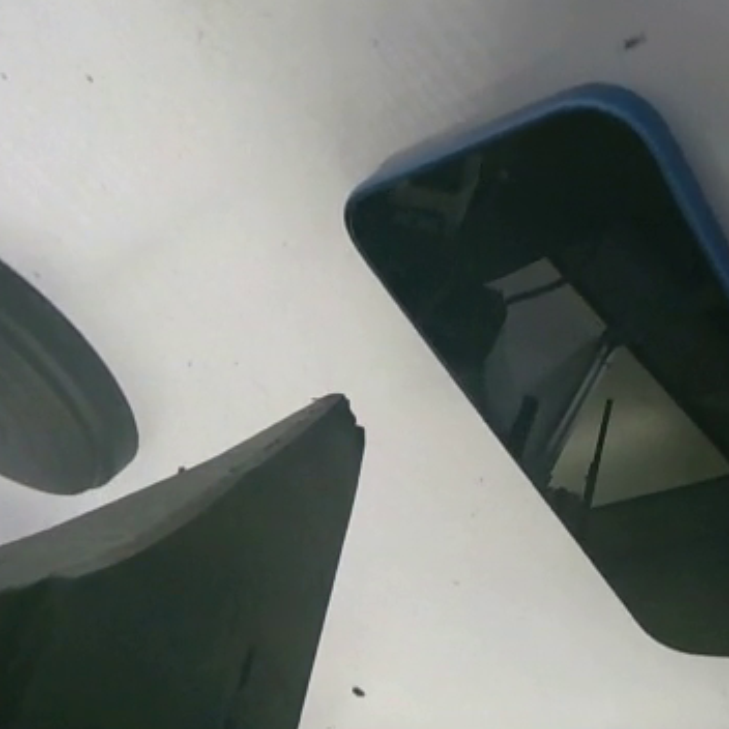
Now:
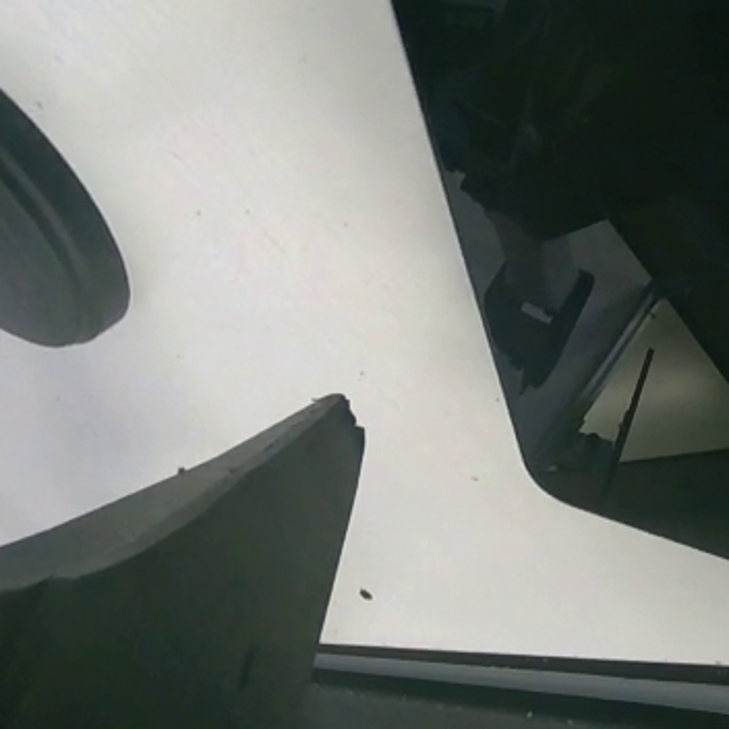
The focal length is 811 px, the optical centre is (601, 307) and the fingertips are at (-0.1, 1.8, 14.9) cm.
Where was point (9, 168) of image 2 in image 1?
[20, 337]
